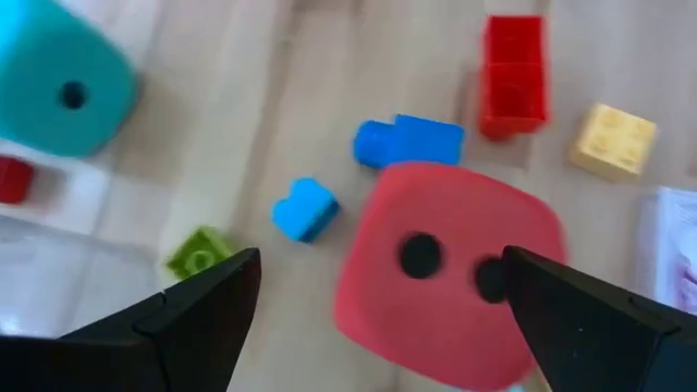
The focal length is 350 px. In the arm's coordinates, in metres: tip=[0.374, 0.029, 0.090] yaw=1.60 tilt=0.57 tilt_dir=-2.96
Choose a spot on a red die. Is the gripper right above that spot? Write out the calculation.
Red die: at (445, 271)
Spot straight below the gripper: (385, 263)
Error right in the image ≈ 0.022 m
Error up in the image ≈ -0.004 m
Image right, in the arm's axes = (cos(yaw), sin(yaw)) = (cos(1.60), sin(1.60)) = (-0.029, 1.000)
Image up, in the arm's axes = (-sin(yaw), cos(yaw)) = (-1.000, -0.029)
Move = error right × image right + error up × image up = 0.022 × (-0.029, 1.000) + (-0.004) × (-1.000, -0.029) = (0.003, 0.022) m
Target = tip + move = (0.374, 0.029) + (0.003, 0.022) = (0.377, 0.051) m
Distance to move = √(0.003² + 0.022²) = 0.022 m
Lined up (within 0.02 m)? 0.022 ≥ 0.02, so no
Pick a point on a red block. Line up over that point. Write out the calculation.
Red block: at (514, 74)
Spot straight below the gripper: (385, 263)
Error right in the image ≈ 0.071 m
Error up in the image ≈ 0.100 m
Image right, in the arm's axes = (cos(yaw), sin(yaw)) = (cos(1.60), sin(1.60)) = (-0.029, 1.000)
Image up, in the arm's axes = (-sin(yaw), cos(yaw)) = (-1.000, -0.029)
Move = error right × image right + error up × image up = 0.071 × (-0.029, 1.000) + 0.100 × (-1.000, -0.029) = (-0.102, 0.068) m
Target = tip + move = (0.374, 0.029) + (-0.102, 0.068) = (0.272, 0.097) m
Distance to move = √((-0.102)² + 0.068²) = 0.123 m
Lined up before moving (within 0.02 m)? 0.123 ≥ 0.02, so no
